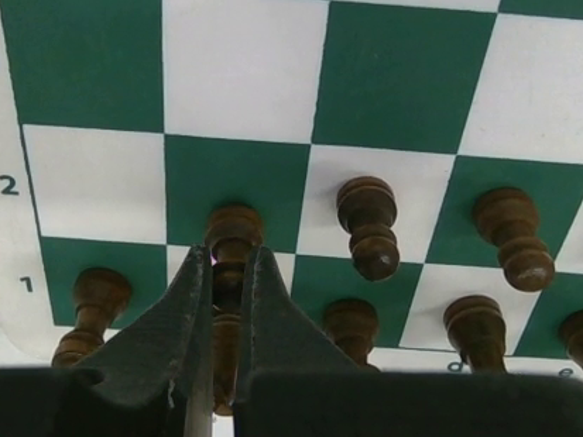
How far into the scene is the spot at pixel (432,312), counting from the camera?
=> 19.2 cm.
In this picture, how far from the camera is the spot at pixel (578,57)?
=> 14.0 cm.
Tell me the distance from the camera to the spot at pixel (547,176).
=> 16.0 cm.
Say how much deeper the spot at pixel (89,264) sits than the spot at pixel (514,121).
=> 2.9 cm.
